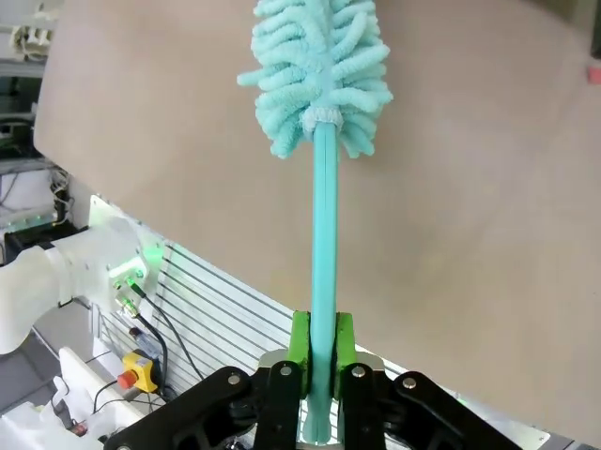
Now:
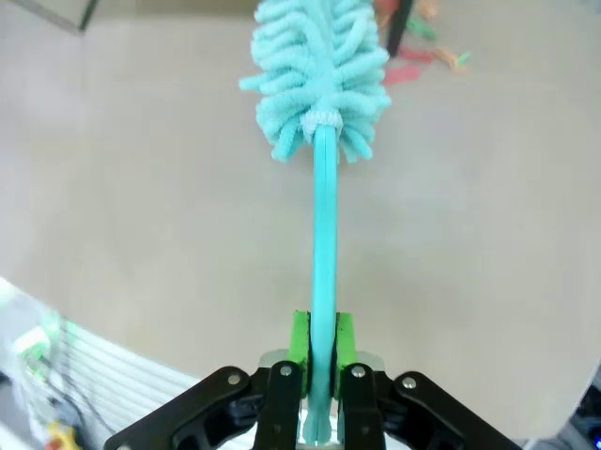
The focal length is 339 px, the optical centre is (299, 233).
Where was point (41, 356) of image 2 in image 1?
[134, 285]
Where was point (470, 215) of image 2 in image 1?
out of view
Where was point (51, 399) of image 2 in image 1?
[134, 330]
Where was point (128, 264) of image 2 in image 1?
[288, 205]
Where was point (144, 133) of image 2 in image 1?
hidden
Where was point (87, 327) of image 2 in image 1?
[218, 266]
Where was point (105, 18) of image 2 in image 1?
out of view
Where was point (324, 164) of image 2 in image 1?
moved
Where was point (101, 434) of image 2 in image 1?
[183, 372]
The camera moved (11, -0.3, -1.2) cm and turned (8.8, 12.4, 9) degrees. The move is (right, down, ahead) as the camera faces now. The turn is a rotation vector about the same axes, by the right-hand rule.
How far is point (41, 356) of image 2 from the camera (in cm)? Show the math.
Same point in image 1: (134, 285)
Lens distortion: too large to triangulate
Estimated depth ≈ 52.1 cm
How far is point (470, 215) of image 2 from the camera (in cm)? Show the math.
Same point in image 1: out of view, so can't triangulate
Estimated depth ≈ 30.6 cm
